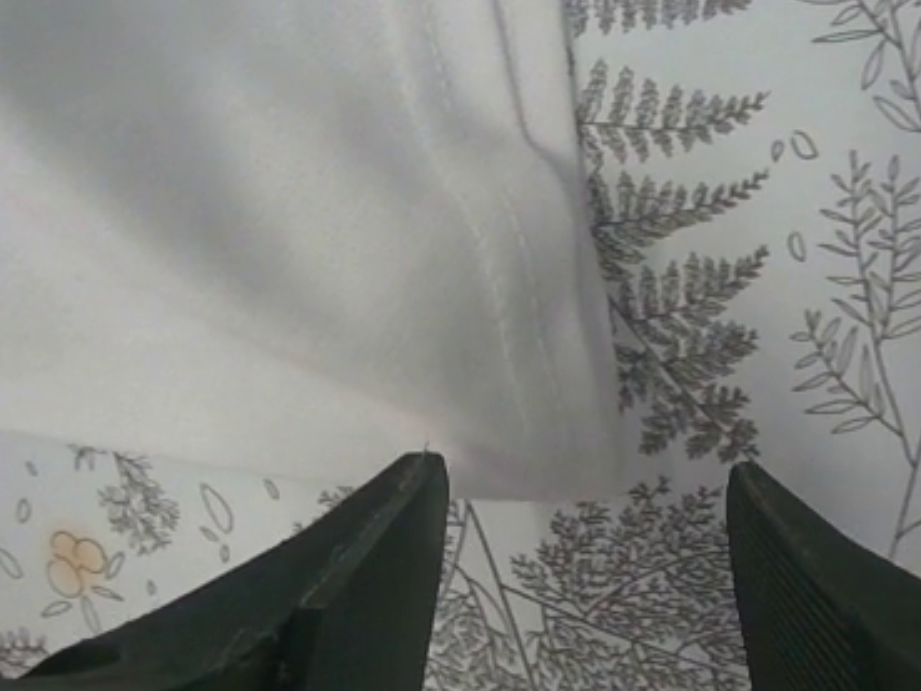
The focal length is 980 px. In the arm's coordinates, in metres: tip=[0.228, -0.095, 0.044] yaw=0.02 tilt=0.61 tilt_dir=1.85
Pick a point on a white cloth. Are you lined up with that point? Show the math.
White cloth: pixel (195, 173)
Going straight down, the gripper lands at: (613, 410)
Error right in the picture ~ -0.076 m
Error up in the picture ~ 0.042 m
Picture right, in the arm's axes = (cos(yaw), sin(yaw)) = (cos(0.02), sin(0.02)) = (1.000, 0.020)
Picture up, in the arm's axes = (-sin(yaw), cos(yaw)) = (-0.020, 1.000)
Move = error right * picture right + error up * picture up = -0.076 * (1.000, 0.020) + 0.042 * (-0.020, 1.000) = (-0.077, 0.040) m
New position = tip + move = (0.228, -0.095) + (-0.077, 0.040) = (0.151, -0.055) m
Length of the move = sqrt((-0.077)**2 + 0.040**2) = 0.087 m
Lined up (within 0.02 m)? 0.087 >= 0.02, so no
